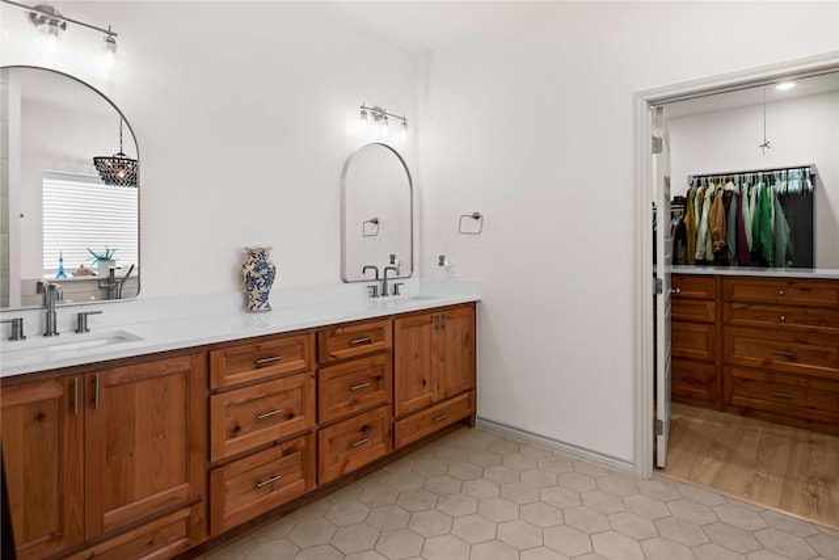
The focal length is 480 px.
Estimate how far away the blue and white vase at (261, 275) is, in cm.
247.9
